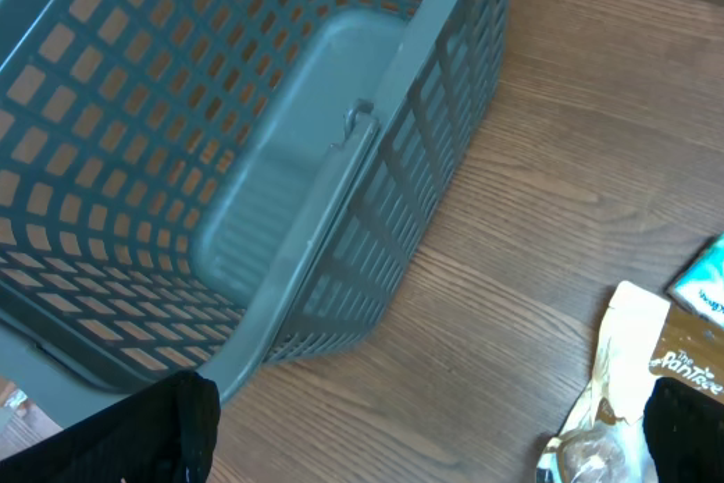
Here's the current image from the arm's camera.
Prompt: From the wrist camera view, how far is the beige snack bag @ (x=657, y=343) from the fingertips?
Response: 326 millimeters

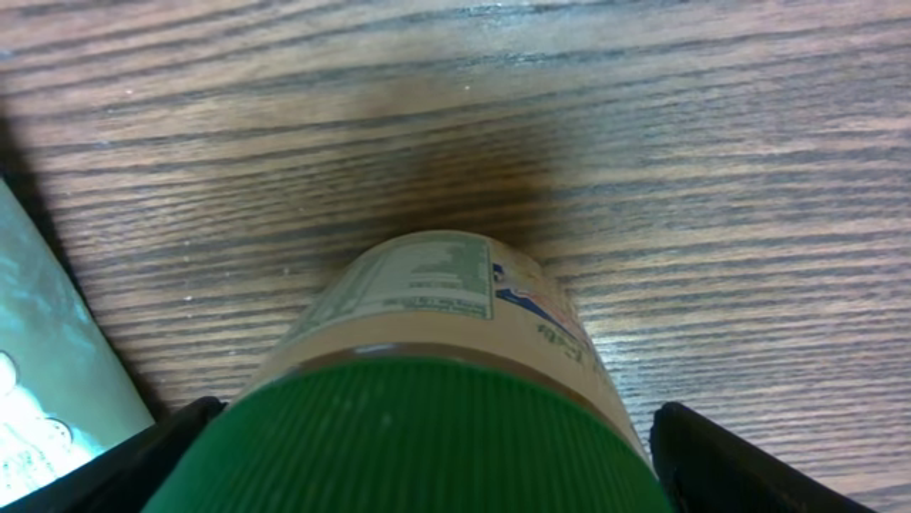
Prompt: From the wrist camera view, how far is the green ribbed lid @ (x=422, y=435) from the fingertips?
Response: 46 millimeters

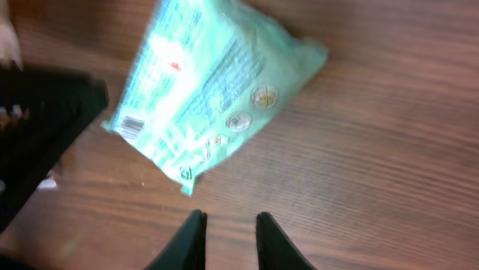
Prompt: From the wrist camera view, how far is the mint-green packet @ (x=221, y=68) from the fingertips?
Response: 66 millimeters

